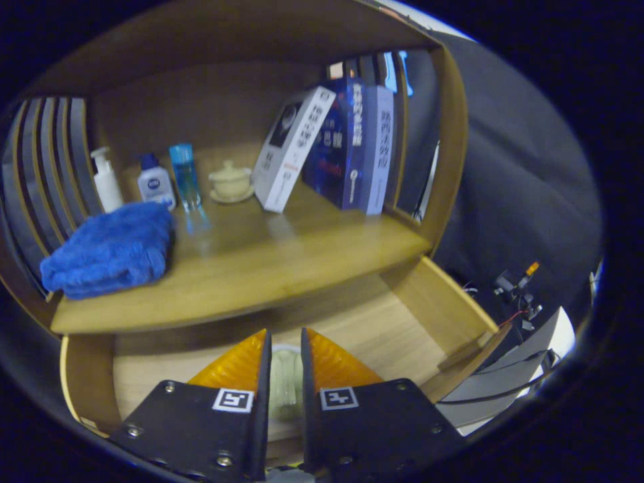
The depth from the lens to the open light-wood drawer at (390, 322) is 29.9 centimeters.
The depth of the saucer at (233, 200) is 36.6 centimeters.
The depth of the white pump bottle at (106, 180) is 22.9 centimeters.
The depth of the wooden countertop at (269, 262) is 24.2 centimeters.
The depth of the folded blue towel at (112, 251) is 14.7 centimeters.
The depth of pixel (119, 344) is 18.6 centimeters.
